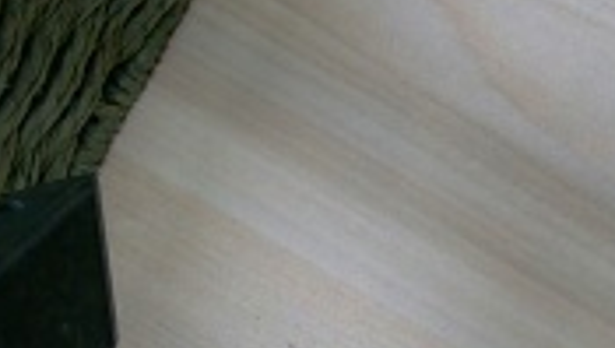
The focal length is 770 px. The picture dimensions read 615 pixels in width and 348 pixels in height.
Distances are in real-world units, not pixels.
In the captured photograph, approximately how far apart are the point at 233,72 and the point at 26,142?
0.152ft

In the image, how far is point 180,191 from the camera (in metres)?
0.180

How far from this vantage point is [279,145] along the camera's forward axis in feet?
0.569

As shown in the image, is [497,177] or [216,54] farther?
[216,54]

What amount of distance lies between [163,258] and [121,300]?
0.014 m

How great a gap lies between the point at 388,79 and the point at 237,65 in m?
0.035

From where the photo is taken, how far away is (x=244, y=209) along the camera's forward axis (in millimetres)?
175

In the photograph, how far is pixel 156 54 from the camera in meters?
0.180

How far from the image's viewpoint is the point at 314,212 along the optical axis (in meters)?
0.170

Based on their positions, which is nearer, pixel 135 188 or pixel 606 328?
pixel 606 328

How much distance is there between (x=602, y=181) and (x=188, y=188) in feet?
0.301

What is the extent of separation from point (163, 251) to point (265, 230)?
2.5cm

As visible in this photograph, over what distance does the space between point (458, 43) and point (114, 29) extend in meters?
0.071

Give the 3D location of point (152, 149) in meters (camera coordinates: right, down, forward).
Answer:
(-0.035, -0.006, 0.182)

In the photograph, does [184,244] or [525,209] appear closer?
[525,209]

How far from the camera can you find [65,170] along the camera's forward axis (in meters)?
0.174

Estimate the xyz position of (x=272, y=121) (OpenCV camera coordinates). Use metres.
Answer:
(-0.007, -0.012, 0.174)

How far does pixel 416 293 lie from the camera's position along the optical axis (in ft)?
0.534

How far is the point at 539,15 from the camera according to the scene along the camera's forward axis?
0.517 ft

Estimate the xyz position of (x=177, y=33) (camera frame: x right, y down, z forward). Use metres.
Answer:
(-0.030, -0.033, 0.182)

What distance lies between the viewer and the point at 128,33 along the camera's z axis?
0.166 metres
